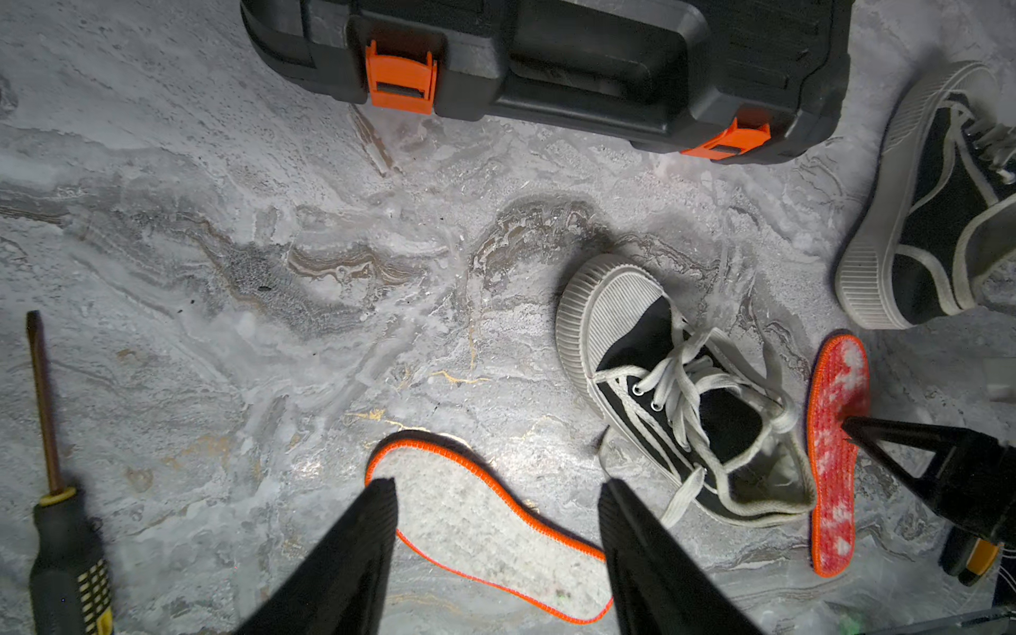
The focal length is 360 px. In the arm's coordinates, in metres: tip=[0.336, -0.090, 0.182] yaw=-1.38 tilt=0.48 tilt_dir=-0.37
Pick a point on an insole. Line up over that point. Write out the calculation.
Insole: pixel (467, 525)
Spot straight below the gripper: (437, 358)
Gap right in the picture ≈ 0.021 m
Gap up in the picture ≈ -0.124 m
Picture right, in the arm's axes = (cos(yaw), sin(yaw)) = (cos(-1.38), sin(-1.38)) = (0.190, -0.982)
Picture up, in the arm's axes = (-sin(yaw), cos(yaw)) = (0.982, 0.190)
Move = gap right * picture right + gap up * picture up = 0.021 * (0.190, -0.982) + (-0.124) * (0.982, 0.190) = (-0.118, -0.044) m
Goal = tip + move = (0.336, -0.090) + (-0.118, -0.044) = (0.218, -0.134) m
Length of the move = sqrt((-0.118)^2 + (-0.044)^2) = 0.126 m
Already lined up (within 0.02 m)? 0.126 >= 0.02, so no
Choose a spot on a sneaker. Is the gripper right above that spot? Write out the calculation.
Sneaker: pixel (679, 393)
Spot straight below the gripper: (437, 358)
Gap right in the picture ≈ 0.150 m
Gap up in the picture ≈ -0.016 m
Picture right, in the arm's axes = (cos(yaw), sin(yaw)) = (cos(-1.38), sin(-1.38)) = (0.190, -0.982)
Picture up, in the arm's axes = (-sin(yaw), cos(yaw)) = (0.982, 0.190)
Move = gap right * picture right + gap up * picture up = 0.150 * (0.190, -0.982) + (-0.016) * (0.982, 0.190) = (0.013, -0.150) m
Goal = tip + move = (0.336, -0.090) + (0.013, -0.150) = (0.349, -0.240) m
Length of the move = sqrt(0.013^2 + (-0.150)^2) = 0.151 m
Lined up (within 0.02 m)? 0.151 >= 0.02, so no
